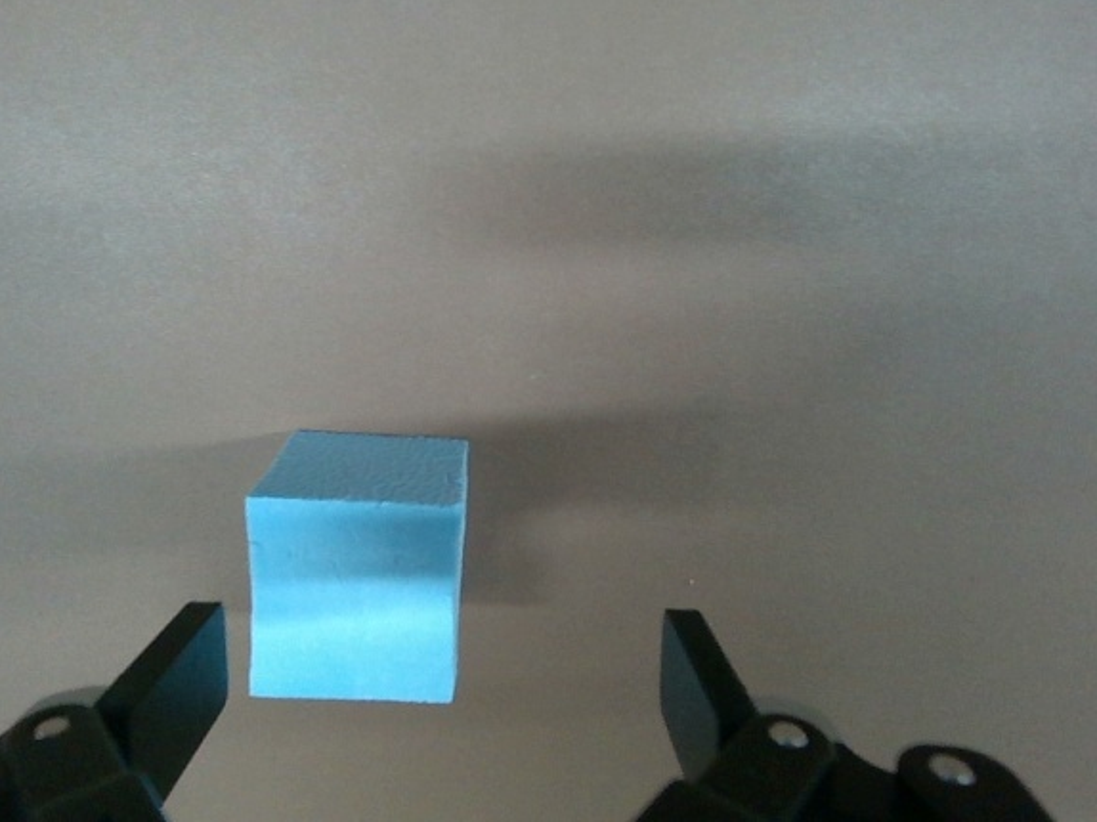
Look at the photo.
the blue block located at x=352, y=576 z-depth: 20 cm
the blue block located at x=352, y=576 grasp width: 6 cm
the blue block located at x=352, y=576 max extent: 8 cm
